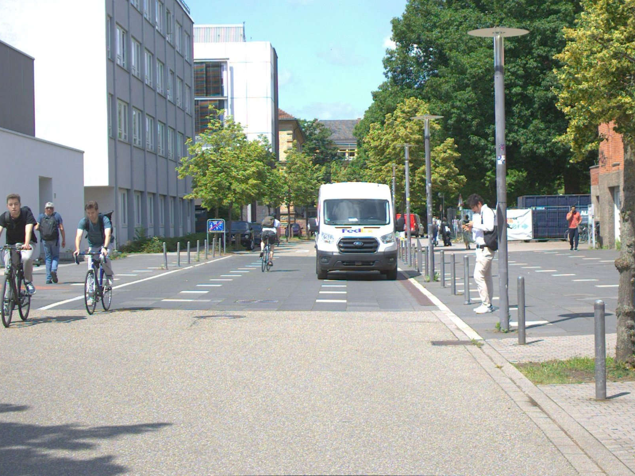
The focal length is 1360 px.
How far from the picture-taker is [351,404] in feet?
35.6

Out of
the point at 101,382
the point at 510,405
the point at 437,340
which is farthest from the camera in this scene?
the point at 437,340

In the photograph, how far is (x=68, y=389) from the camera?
1164cm

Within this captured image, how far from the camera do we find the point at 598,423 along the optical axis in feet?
31.9

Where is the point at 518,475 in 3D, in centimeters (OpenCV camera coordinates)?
(117, 137, 789)

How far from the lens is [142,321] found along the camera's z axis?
19.0 m

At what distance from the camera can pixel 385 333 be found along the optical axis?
17325 millimetres

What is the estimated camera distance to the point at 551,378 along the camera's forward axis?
12.6m

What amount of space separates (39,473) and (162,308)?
13.6 metres

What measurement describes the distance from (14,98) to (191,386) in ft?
132

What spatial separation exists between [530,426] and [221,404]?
2475 millimetres

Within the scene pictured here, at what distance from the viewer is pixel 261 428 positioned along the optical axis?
9531 mm

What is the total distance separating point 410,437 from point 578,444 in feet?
3.67

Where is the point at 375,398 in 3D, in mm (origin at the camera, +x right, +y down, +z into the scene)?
(478, 1323, 11250)

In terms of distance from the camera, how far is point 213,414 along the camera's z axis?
10134mm

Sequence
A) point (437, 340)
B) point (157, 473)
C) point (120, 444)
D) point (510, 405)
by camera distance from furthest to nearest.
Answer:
point (437, 340), point (510, 405), point (120, 444), point (157, 473)

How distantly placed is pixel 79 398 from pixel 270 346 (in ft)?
15.4

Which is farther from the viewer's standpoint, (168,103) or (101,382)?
(168,103)

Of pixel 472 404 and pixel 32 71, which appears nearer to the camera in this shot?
pixel 472 404

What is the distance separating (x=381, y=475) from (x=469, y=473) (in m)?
0.52

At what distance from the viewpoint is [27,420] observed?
9887mm

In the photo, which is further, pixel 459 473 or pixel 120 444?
pixel 120 444

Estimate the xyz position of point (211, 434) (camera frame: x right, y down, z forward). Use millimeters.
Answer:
(-726, 1340, 9353)
